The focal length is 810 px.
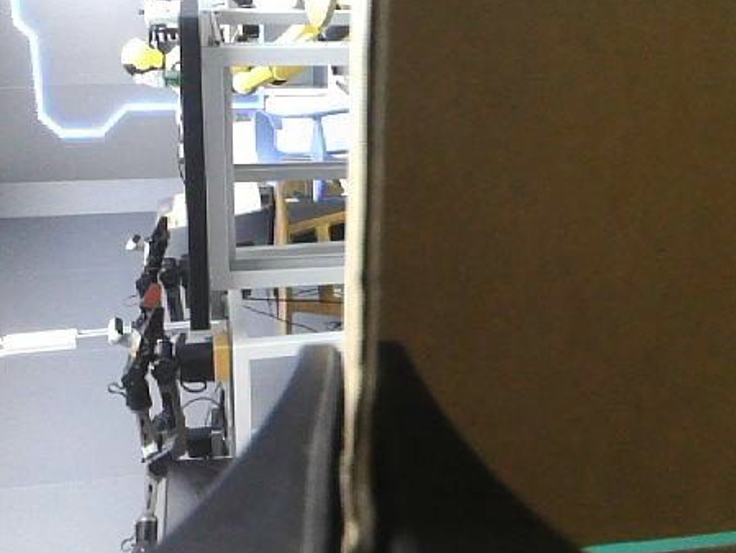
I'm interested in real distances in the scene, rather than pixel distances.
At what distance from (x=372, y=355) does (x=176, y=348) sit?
2094 millimetres

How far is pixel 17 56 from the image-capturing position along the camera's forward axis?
17.087 feet

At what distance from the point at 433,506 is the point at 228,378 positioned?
2.137 metres

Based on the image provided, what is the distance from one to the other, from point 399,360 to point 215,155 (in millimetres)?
1871

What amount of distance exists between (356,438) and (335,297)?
324.5 centimetres

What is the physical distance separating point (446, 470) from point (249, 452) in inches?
0.82

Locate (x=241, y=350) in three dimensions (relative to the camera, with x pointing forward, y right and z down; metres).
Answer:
(2.134, -0.329, 0.190)

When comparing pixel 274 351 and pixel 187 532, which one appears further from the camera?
pixel 274 351

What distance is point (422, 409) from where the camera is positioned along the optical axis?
0.318 feet

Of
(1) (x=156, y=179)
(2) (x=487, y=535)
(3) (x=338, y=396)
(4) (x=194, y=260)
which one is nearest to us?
(2) (x=487, y=535)

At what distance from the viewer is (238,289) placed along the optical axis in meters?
2.112

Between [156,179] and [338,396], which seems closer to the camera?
[338,396]

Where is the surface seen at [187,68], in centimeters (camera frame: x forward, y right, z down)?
(179.1, -40.9, -47.1)

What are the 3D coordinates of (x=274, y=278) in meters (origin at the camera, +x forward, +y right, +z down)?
(2.129, -0.245, 0.004)

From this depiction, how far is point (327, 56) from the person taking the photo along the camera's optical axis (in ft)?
6.492

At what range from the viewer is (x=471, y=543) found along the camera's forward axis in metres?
0.072

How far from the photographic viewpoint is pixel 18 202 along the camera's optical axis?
5.596 meters

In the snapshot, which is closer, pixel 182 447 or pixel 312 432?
pixel 312 432

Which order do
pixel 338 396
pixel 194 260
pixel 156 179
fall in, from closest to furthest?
1. pixel 338 396
2. pixel 194 260
3. pixel 156 179

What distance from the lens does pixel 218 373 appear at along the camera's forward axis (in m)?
2.172

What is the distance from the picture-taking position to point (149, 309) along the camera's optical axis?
6.809 ft

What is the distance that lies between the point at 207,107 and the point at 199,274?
16.38 inches

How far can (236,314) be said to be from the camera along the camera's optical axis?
87.95 inches
